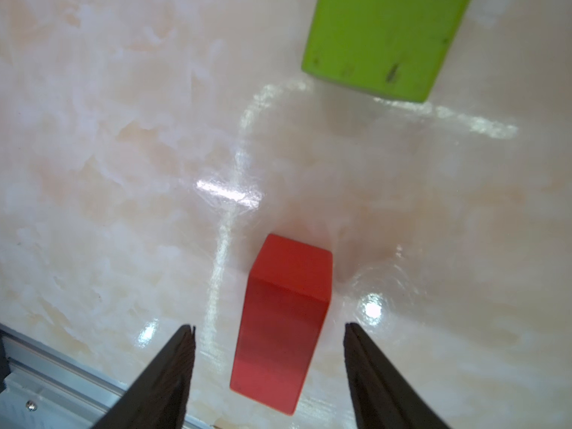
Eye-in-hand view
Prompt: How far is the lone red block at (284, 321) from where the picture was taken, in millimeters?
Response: Approximately 92 mm.

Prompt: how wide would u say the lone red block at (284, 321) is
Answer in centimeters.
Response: Approximately 2.9 cm.

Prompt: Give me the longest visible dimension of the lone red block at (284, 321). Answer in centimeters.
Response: Approximately 6.7 cm.

